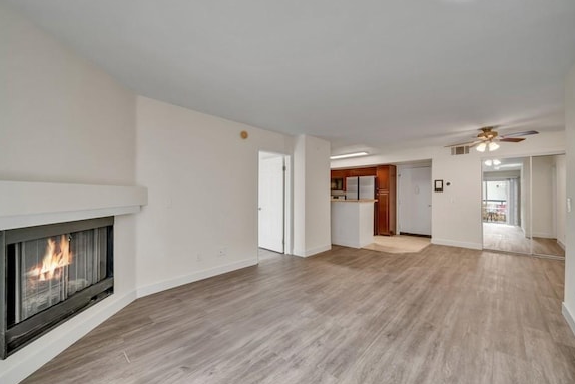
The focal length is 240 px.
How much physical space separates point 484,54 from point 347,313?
269cm

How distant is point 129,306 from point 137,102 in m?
2.36

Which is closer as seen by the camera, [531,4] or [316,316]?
[531,4]

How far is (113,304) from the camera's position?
2.50m

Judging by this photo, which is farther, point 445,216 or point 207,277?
point 445,216

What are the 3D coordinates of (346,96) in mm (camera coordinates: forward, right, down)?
(2978, 712, -1157)

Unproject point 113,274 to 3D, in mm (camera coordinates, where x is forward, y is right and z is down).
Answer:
(2557, -1845, 874)

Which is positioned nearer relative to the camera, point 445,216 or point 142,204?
point 142,204

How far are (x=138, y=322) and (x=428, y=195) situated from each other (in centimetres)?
779

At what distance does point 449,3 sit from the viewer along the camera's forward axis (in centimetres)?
151

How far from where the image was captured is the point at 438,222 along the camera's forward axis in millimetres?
6147

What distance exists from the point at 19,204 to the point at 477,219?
7.26m

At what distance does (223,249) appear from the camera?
383 centimetres

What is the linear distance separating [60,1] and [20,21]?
0.41 metres

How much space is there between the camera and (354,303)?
2823 mm

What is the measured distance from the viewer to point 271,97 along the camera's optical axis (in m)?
2.99

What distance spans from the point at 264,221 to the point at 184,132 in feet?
9.17

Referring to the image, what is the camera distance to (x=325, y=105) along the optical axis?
3.28m

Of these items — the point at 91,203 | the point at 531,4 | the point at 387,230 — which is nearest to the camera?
the point at 531,4

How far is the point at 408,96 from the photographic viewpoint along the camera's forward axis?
2.95 m

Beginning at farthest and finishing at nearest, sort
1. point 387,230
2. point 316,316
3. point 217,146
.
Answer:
point 387,230, point 217,146, point 316,316

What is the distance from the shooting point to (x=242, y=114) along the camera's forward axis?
3.63 meters

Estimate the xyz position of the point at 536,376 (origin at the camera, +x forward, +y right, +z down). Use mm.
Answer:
(1707, 1722, 1278)
